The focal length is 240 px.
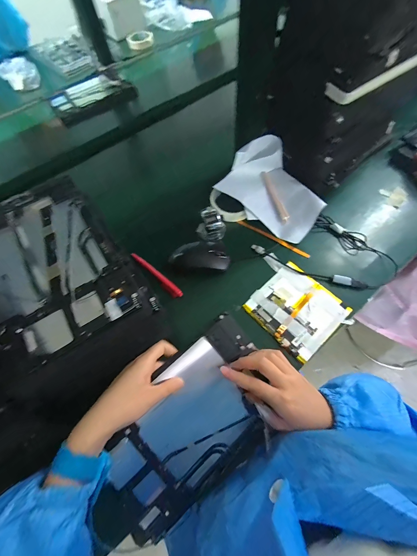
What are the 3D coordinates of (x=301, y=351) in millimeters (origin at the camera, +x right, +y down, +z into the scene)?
(143, 114, 377)

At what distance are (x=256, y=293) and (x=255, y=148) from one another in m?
0.30

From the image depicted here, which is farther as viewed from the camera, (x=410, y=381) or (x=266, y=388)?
(x=410, y=381)

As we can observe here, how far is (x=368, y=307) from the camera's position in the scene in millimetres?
745

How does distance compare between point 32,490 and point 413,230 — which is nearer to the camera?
point 32,490

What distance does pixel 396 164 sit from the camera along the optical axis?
549 mm

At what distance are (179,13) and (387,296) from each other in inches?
47.18

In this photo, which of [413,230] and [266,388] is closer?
[266,388]

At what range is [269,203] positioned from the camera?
508 millimetres

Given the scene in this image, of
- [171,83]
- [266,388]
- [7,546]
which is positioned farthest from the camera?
[171,83]

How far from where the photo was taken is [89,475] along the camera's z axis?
229 mm

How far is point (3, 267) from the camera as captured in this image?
0.931ft

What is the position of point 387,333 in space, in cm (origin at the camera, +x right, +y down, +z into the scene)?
(60.4, 18.6, 82.6)

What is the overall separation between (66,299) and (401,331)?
94.1cm

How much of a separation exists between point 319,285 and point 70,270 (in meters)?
0.38

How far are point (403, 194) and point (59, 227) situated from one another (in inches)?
24.86

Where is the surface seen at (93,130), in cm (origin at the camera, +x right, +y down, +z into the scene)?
(-46.6, -59.5, 99.0)

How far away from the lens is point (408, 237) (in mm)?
442

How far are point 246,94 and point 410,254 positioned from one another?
0.42 metres

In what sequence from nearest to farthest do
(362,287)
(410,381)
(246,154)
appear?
(362,287), (246,154), (410,381)

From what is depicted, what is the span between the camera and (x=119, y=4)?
2.777 feet

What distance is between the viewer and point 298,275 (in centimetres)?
43.5

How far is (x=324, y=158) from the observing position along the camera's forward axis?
466 mm
